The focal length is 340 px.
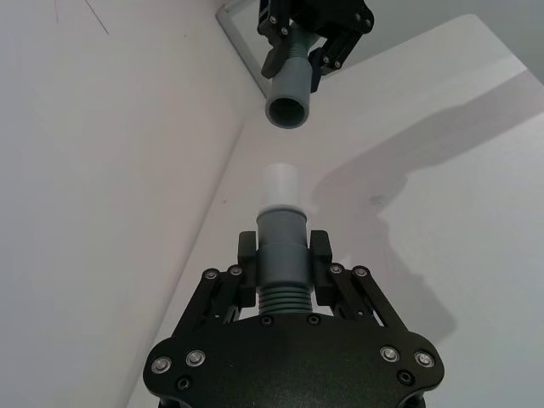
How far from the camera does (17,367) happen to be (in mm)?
273

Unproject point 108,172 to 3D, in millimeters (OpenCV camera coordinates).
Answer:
(-191, -38, 390)

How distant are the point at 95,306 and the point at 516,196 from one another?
0.403m

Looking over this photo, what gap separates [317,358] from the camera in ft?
0.354

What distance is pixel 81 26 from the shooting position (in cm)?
40.5

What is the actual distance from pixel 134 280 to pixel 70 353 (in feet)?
0.317

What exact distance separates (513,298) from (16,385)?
38.3 centimetres

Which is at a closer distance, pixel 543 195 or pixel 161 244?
pixel 543 195

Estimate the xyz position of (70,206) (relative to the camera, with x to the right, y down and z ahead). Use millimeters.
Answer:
(-205, 2, 339)

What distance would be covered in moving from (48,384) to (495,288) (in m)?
0.371

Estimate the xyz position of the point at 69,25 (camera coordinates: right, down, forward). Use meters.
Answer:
(-0.238, -0.212, 0.390)

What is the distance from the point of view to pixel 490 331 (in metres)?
0.218

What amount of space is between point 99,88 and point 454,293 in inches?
17.21

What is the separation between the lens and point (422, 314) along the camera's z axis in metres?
0.247

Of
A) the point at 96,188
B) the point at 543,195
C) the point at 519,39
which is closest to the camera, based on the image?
the point at 543,195

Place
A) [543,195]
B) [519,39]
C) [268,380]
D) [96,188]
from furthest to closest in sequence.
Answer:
[519,39] → [96,188] → [543,195] → [268,380]

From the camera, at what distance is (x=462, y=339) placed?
22.3cm

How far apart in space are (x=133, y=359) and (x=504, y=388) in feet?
1.113

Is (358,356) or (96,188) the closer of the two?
(358,356)

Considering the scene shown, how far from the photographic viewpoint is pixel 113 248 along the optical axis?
1.224 feet

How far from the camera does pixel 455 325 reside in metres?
0.232

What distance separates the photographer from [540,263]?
0.227m

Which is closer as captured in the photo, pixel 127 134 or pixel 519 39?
pixel 127 134
